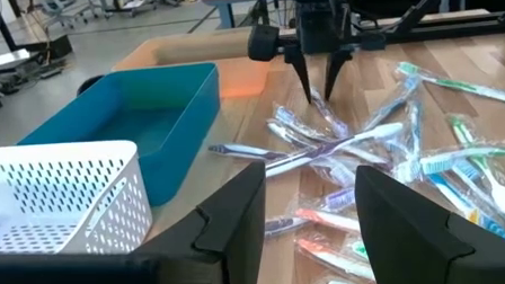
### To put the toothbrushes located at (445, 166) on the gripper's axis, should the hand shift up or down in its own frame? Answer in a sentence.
In the gripper's frame, pointing straight at the toothbrushes located at (445, 166) requires the gripper to move down.

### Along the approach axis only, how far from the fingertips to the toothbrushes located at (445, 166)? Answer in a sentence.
Only counting the approach direction, the toothbrushes located at (445, 166) is forward of the fingertip plane by 21.5 cm.

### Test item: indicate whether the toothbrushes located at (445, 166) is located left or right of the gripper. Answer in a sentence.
With respect to the fingers, the toothbrushes located at (445, 166) is located on the right.

